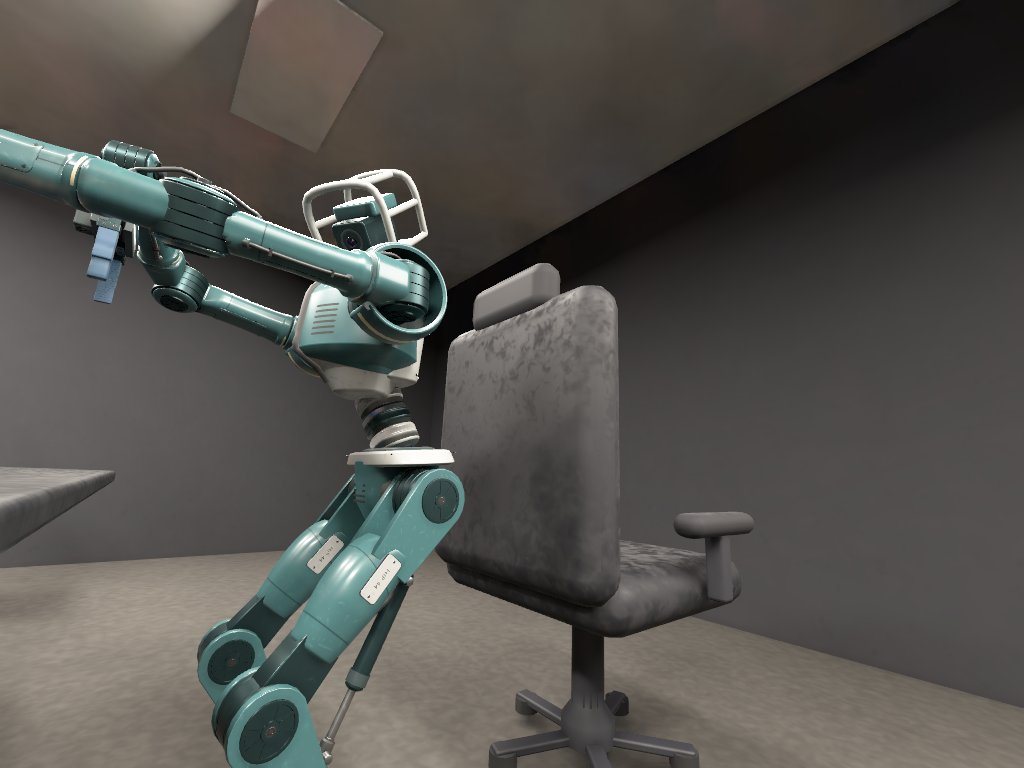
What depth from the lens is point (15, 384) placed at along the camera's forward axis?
3403mm

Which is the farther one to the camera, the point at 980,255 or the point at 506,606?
the point at 506,606

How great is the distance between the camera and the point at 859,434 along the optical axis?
7.475ft

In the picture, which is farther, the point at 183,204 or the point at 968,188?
the point at 968,188

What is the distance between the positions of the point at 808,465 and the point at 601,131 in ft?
8.696

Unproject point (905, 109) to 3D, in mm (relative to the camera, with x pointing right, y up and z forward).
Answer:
(2151, 1501, 2369)

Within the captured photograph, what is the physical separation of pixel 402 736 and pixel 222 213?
61.29 inches

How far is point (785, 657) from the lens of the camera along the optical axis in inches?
84.83

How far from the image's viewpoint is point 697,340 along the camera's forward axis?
3.066m

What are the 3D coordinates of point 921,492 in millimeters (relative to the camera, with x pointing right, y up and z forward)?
(1948, -516, 2061)

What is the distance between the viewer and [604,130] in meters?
3.200

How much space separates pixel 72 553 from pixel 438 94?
178.39 inches

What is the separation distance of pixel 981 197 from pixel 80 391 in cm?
614.8

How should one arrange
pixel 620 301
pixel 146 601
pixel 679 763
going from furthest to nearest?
pixel 620 301 → pixel 146 601 → pixel 679 763

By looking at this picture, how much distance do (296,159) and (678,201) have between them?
3.153 meters

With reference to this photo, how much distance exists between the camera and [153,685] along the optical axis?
1613 millimetres

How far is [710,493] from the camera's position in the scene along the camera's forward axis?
281.4cm

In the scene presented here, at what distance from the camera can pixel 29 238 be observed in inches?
140.32

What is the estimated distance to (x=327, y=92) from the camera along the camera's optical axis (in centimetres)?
295.9

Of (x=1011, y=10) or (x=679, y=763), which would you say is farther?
(x=1011, y=10)

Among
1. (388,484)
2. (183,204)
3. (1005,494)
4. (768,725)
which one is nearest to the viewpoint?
(183,204)

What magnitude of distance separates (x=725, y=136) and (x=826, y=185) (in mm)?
903

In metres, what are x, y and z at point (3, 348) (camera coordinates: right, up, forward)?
(-3.976, 0.278, 3.388)
